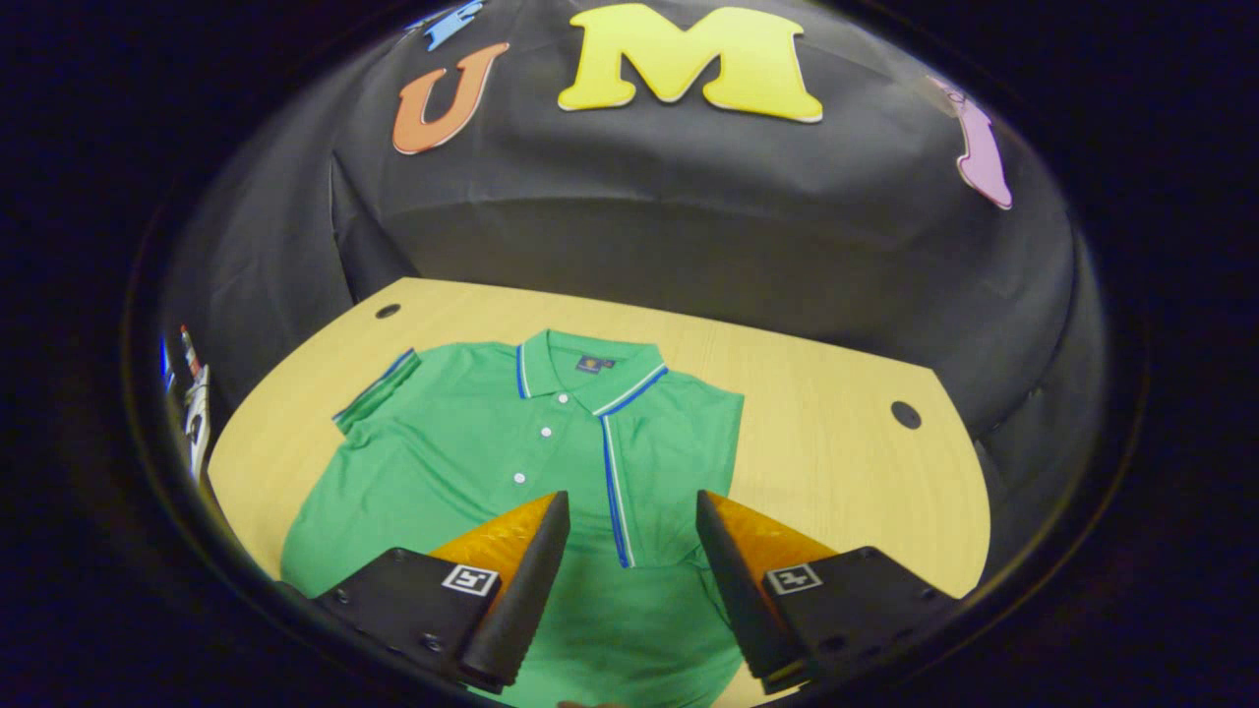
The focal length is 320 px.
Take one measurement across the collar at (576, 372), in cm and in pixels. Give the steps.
True size ≈ 15.7 cm
Opposite edges: (516, 364), (652, 384)
Size in pixels = √((652 - 516)² + (384 - 364)²) = 137 px
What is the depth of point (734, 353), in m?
0.398
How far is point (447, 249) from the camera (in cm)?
49.8
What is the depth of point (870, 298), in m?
0.352
